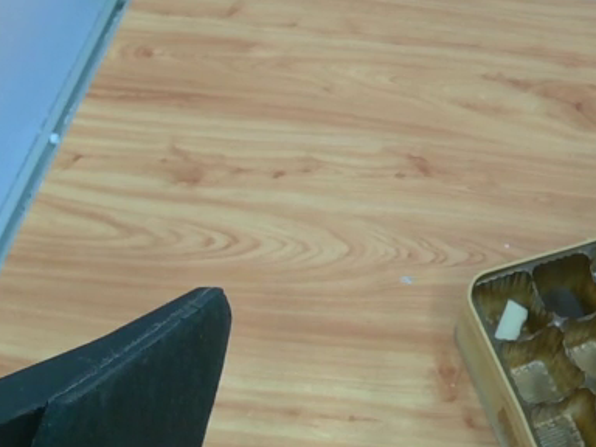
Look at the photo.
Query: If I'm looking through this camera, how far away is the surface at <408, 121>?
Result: Approximately 565mm.
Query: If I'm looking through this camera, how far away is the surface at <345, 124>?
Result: Approximately 568mm.
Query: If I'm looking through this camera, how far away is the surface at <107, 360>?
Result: Approximately 105mm.
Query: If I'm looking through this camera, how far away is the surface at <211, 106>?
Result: Approximately 590mm.
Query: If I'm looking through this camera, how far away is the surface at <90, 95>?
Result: Approximately 607mm.
